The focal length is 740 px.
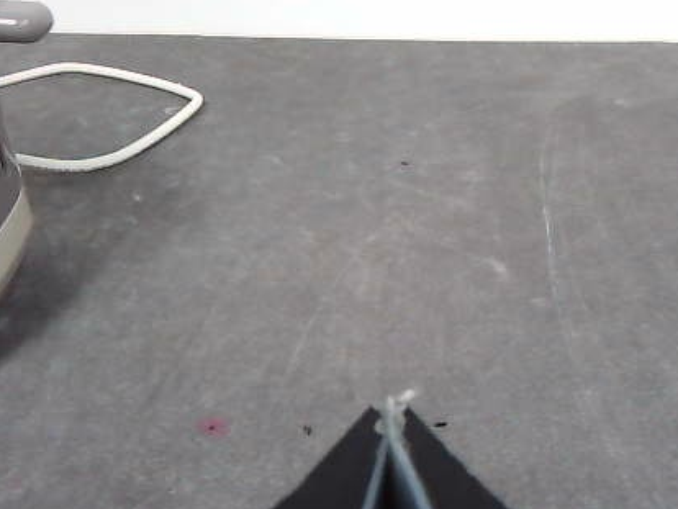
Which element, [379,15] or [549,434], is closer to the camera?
[549,434]

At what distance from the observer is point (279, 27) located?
0.724 meters

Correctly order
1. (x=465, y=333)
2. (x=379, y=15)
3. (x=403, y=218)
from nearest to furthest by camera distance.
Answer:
(x=465, y=333) → (x=403, y=218) → (x=379, y=15)

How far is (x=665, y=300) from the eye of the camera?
360 mm

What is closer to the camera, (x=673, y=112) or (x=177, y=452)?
(x=177, y=452)

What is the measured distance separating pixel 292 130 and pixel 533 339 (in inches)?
10.74

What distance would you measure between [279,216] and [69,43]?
0.378m

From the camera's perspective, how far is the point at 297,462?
0.275 metres

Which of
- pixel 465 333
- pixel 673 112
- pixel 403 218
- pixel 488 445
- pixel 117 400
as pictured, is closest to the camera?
pixel 488 445

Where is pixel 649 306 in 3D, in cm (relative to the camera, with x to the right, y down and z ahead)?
(15.4, 2.6, 35.6)

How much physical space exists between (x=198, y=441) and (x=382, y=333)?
3.86 inches

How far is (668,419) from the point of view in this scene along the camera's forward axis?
0.291 metres

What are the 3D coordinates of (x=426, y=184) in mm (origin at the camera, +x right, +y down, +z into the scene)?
(56, -45, 469)

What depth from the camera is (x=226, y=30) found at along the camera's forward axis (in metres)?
0.726

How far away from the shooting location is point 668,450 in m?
0.277

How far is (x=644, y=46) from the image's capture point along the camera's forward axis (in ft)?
2.362

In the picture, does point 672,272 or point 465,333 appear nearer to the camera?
point 465,333

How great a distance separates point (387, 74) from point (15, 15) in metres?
0.386

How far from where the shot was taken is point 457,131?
54.0cm

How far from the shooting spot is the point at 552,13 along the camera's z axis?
70.8 cm

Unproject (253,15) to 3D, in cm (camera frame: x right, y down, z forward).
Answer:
(-8.0, -22.6, 71.9)

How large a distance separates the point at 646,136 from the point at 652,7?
9.42 inches

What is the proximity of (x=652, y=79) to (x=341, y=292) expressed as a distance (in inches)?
16.68
